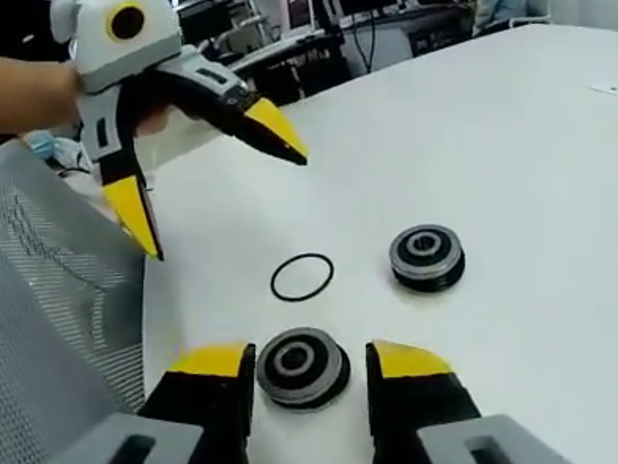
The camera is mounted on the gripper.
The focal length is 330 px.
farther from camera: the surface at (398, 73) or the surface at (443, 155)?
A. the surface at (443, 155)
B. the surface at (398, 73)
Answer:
B.
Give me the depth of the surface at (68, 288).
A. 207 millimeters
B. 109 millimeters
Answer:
A.
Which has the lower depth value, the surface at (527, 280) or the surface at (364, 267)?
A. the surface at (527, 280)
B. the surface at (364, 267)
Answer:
A.
